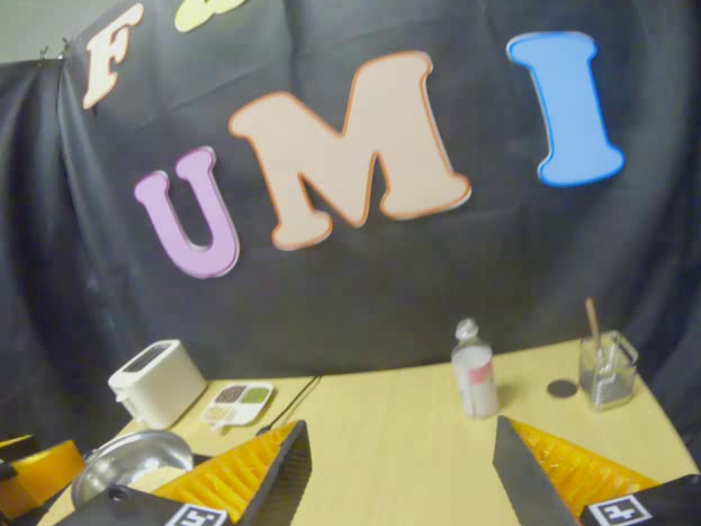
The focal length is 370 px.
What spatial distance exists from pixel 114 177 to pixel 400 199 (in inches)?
26.83

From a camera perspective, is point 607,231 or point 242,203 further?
point 242,203

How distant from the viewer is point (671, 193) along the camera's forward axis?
0.43 metres

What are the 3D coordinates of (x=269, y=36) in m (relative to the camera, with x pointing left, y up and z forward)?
(0.161, 0.460, 0.520)

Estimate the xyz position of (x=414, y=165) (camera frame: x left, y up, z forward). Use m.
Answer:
(-0.097, 0.175, 0.541)

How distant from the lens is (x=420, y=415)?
550 mm

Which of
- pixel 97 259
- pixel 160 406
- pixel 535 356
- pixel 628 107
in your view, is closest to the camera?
pixel 628 107

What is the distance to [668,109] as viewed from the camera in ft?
1.21

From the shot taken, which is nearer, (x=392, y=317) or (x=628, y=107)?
(x=628, y=107)

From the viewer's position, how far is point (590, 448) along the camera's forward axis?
13.46 inches

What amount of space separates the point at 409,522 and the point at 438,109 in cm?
65.8

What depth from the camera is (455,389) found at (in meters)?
0.59

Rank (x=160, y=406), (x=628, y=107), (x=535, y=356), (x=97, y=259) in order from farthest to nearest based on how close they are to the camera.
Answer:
(x=97, y=259) > (x=160, y=406) > (x=535, y=356) > (x=628, y=107)

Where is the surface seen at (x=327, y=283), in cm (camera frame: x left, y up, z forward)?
(4.2, -4.2, 66.6)

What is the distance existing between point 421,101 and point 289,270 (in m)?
0.41

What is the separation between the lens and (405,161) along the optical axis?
542 millimetres

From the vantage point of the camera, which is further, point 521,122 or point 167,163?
point 167,163

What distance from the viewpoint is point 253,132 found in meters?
0.59

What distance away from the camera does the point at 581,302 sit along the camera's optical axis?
1.825 ft

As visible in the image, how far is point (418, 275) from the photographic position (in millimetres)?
616

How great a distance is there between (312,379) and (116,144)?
77.5cm

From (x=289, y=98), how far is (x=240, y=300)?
45.6 centimetres

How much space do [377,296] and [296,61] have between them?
1.642 ft
